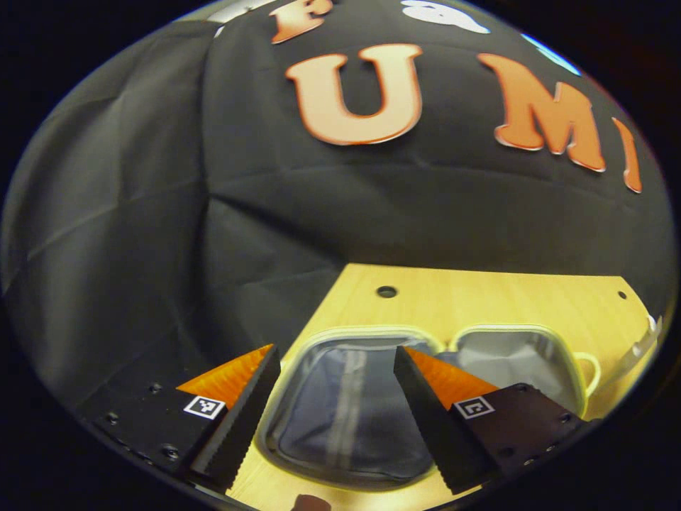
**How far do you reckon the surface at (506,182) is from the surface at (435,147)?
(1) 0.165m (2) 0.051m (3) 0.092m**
1

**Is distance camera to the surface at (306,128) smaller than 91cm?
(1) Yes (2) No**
1

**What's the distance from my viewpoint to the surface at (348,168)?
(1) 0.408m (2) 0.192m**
1

